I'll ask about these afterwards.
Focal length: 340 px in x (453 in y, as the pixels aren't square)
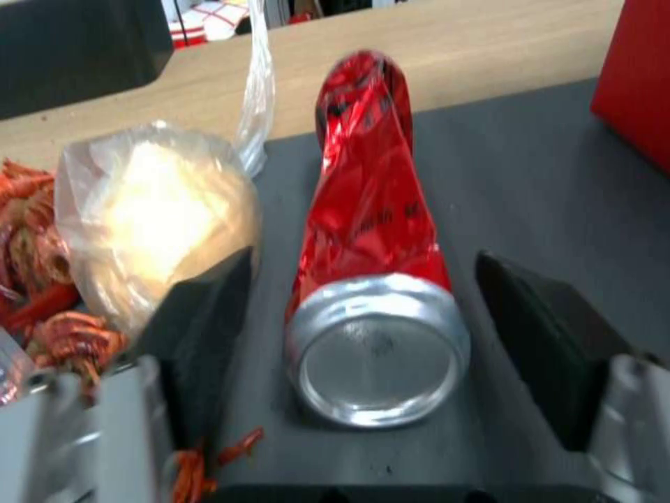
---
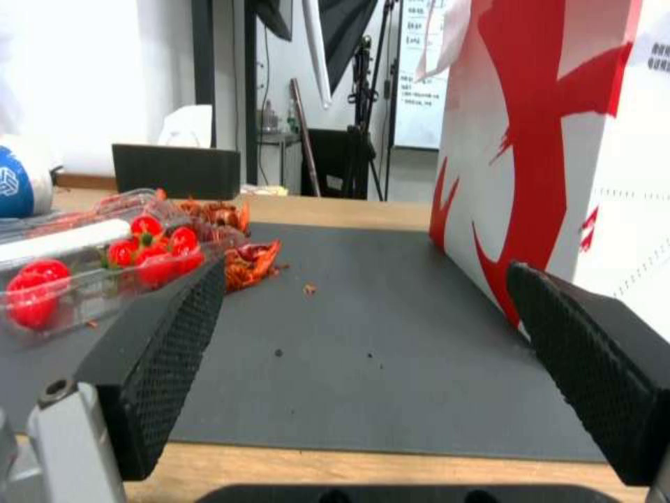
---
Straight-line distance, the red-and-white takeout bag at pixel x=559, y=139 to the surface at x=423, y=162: 264.9 cm.
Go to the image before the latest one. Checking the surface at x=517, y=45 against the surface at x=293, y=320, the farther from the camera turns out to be the surface at x=517, y=45.
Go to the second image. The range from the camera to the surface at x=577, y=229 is 21.5 cm.
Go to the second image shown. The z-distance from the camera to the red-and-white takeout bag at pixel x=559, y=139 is 22.9 cm.
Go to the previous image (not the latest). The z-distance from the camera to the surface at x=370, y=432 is 11.8 cm.
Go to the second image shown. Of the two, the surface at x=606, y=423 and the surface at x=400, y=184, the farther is the surface at x=400, y=184.
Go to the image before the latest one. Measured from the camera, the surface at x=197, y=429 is 8.6 cm away.
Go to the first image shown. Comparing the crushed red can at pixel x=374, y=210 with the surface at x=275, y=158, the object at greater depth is the surface at x=275, y=158.
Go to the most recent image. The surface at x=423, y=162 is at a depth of 277.2 cm.
